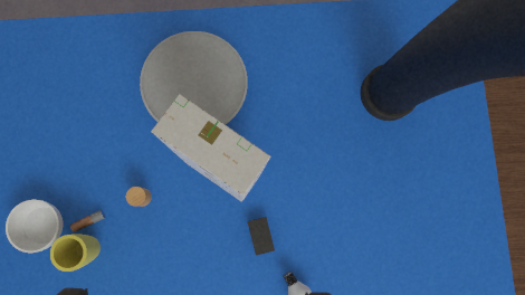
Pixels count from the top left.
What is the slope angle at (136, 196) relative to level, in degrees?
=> 1
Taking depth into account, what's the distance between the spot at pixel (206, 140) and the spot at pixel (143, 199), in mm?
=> 236
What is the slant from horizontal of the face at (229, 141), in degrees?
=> 0
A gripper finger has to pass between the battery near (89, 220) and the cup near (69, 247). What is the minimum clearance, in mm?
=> 10
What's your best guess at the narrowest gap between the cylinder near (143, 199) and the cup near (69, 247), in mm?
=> 74
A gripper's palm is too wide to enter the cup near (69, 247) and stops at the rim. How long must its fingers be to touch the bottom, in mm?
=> 60
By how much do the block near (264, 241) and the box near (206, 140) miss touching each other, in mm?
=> 31
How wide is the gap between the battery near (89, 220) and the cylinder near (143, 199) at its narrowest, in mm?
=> 48
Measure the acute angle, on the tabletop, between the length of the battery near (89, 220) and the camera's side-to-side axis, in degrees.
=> 26
